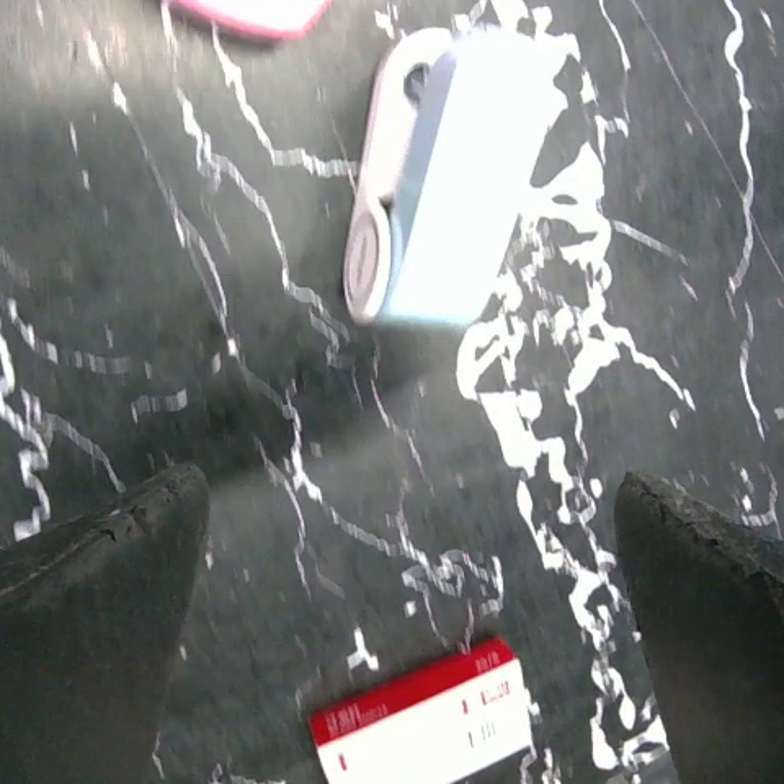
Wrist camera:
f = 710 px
How far is the red-and-white box at 425,730 from the end of the gripper fingers? Reply in plain English.
=> Straight-line range from the fingertips to the red-and-white box at 425,730: 11.3 centimetres.
